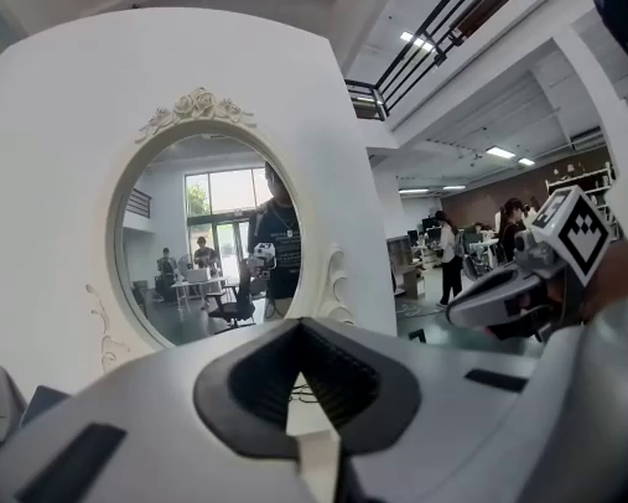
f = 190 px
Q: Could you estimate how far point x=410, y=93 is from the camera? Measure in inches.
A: Around 76.8 in
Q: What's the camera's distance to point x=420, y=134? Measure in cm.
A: Around 219.0 cm
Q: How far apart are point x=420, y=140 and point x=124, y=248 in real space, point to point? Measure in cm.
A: Around 342.3 cm
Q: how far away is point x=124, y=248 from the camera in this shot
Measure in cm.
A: Around 30.9 cm
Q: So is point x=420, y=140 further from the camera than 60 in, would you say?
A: Yes
